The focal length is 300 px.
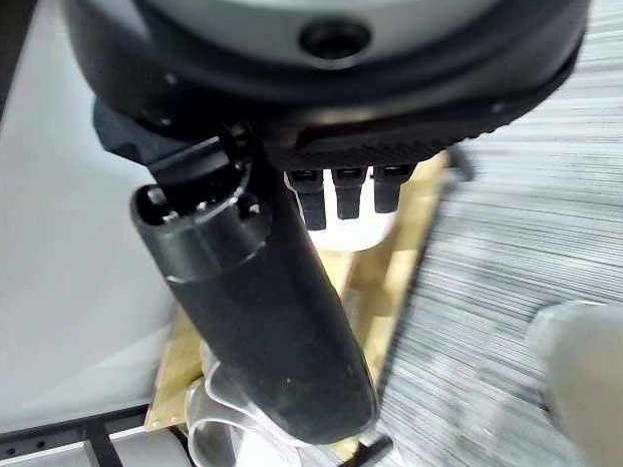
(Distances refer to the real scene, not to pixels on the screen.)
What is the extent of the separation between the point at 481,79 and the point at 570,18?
0.015 m

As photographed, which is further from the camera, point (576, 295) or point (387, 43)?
point (576, 295)

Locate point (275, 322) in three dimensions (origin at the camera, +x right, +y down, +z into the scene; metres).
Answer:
(-0.008, 0.020, 0.067)

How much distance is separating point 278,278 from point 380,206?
9.7 centimetres

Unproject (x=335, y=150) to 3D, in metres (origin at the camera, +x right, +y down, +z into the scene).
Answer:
(0.005, -0.017, 0.063)

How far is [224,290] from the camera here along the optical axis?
0.198ft

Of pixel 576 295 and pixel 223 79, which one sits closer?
pixel 223 79

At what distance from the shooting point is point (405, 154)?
0.068 m

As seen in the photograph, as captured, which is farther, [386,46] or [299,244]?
[299,244]

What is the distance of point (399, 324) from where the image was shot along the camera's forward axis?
0.612m

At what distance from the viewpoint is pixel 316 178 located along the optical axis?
0.118 metres

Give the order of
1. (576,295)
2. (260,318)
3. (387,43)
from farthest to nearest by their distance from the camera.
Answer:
(576,295) > (260,318) > (387,43)

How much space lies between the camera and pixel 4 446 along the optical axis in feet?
1.277

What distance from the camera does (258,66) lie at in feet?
0.148

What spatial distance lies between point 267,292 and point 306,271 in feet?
0.034

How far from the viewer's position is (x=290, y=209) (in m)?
0.066

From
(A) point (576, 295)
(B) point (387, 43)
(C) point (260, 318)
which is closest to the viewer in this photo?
(B) point (387, 43)

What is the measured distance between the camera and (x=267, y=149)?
6.1 cm

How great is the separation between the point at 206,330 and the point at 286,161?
41mm

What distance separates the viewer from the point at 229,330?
66 millimetres

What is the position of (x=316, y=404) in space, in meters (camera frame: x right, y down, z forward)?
(0.001, 0.047, 0.081)

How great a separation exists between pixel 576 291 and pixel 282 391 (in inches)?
22.11

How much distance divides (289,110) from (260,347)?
0.166 ft
